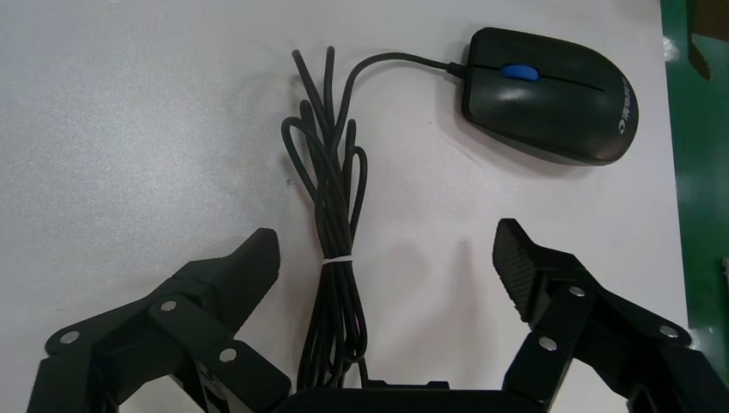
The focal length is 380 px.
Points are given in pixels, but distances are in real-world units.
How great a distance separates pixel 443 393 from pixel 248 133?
136mm

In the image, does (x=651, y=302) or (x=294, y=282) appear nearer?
(x=294, y=282)

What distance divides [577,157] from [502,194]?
0.153 feet

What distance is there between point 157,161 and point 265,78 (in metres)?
0.06

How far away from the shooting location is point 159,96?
0.16 m

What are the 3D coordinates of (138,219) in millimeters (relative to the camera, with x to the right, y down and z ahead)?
(-94, 4, 153)

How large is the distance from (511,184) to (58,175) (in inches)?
8.18

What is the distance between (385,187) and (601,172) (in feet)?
0.44

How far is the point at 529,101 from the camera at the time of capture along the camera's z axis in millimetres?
192

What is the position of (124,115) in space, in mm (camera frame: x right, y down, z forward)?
(-101, -39, 154)

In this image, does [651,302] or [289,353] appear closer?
[289,353]

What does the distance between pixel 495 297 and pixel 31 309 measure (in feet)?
0.66

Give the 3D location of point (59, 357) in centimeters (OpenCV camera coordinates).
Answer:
(-6.5, 3.1, 7.9)

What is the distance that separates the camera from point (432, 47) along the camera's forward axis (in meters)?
0.20

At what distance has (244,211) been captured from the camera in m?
0.16

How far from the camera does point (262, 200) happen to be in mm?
167

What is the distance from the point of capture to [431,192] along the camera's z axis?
0.19 m

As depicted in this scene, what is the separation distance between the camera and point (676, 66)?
0.794 feet

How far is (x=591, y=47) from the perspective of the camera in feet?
0.74

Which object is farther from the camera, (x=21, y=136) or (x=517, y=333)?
(x=517, y=333)

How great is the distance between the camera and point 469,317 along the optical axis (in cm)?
18.9
